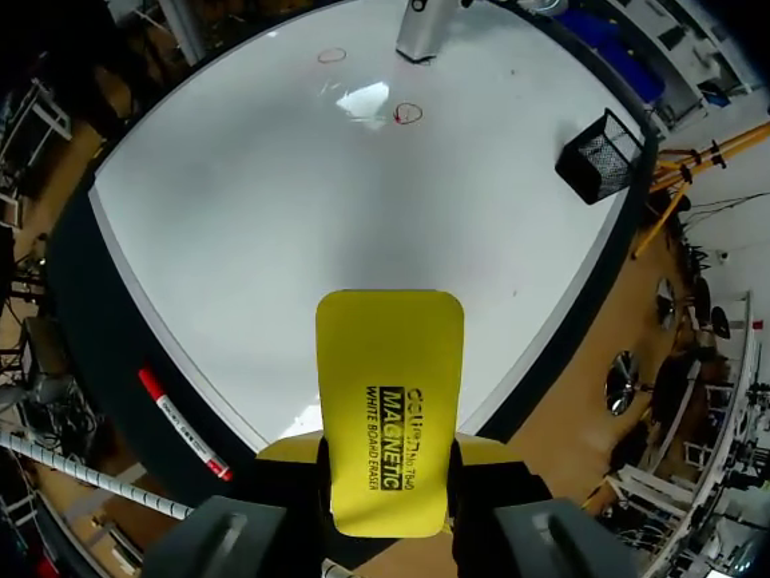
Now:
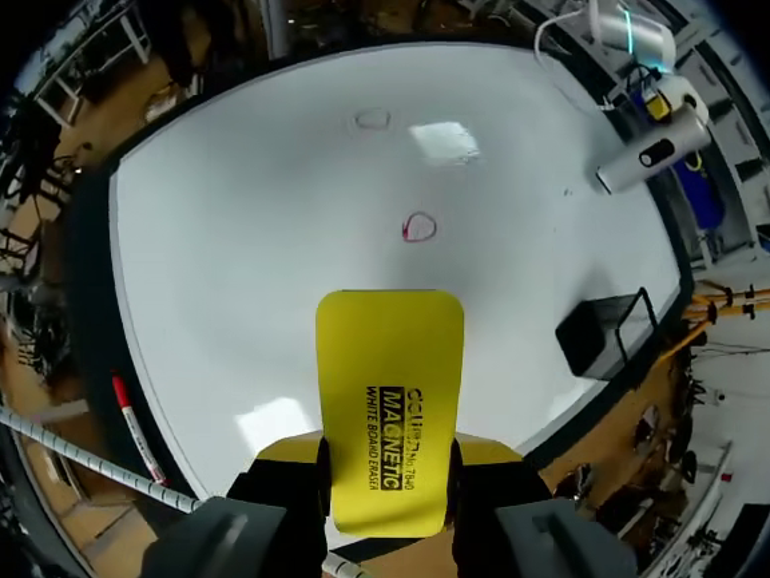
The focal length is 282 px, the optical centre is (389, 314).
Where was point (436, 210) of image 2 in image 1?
[417, 100]
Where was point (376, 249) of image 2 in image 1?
[378, 136]
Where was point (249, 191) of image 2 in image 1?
[242, 133]
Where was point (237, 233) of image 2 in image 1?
[242, 165]
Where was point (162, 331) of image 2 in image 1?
[185, 287]
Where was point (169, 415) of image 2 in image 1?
[214, 378]
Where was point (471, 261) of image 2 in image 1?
[461, 128]
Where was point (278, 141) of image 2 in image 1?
[254, 92]
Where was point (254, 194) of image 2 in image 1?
[248, 133]
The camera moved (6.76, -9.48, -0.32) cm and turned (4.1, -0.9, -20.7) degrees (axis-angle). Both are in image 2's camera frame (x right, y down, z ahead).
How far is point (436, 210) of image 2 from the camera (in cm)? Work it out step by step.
Same point in image 1: (417, 100)
Lens distortion: too large to triangulate
Depth ≈ 27.5 cm
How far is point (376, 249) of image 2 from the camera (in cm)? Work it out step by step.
Same point in image 1: (378, 136)
Lens distortion: too large to triangulate
Depth ≈ 26.4 cm
